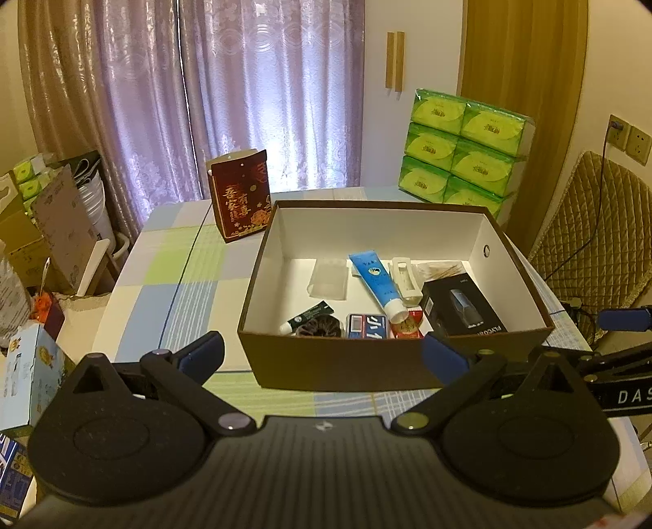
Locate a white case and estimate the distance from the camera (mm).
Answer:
(405, 280), 455 mm

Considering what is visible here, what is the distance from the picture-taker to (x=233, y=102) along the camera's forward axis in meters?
1.251

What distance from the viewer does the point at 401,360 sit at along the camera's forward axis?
0.928 ft

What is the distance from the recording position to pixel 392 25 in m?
0.815

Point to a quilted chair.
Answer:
(599, 243)

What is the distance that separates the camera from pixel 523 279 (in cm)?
33.1

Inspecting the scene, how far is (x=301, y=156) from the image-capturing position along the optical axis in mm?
1469

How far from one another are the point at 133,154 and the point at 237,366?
141.1 centimetres

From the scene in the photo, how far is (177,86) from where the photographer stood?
109.4 centimetres

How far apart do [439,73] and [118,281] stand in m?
0.884

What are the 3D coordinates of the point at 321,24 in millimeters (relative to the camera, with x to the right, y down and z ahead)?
(-9, -1048, 1048)

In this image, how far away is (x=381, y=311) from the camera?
1.421ft

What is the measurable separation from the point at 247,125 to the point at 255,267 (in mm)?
1229

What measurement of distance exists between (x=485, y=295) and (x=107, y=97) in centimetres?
165.6

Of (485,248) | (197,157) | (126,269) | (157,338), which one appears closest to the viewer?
(157,338)

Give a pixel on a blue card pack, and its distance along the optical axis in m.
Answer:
(366, 325), 0.379 m

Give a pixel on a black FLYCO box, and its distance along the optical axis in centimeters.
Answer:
(465, 309), 37.6 centimeters

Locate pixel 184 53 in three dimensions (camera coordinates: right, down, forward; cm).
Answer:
(-62.3, -92.4, 101.7)

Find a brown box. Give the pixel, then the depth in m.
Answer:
[338, 366], 0.294 m

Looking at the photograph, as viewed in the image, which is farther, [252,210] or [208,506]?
[252,210]

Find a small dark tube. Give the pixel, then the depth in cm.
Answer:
(309, 315), 41.8 cm

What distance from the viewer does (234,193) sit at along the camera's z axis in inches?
19.48

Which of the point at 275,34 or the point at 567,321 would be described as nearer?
the point at 567,321
